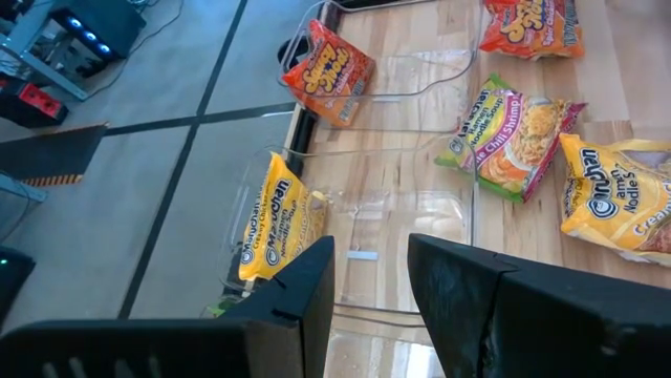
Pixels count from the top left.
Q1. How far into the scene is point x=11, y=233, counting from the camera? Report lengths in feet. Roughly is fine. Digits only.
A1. 7

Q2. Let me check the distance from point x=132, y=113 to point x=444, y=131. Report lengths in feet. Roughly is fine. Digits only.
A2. 8

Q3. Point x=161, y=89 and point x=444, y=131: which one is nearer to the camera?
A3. point x=444, y=131

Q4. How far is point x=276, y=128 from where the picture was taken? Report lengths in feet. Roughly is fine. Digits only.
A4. 6

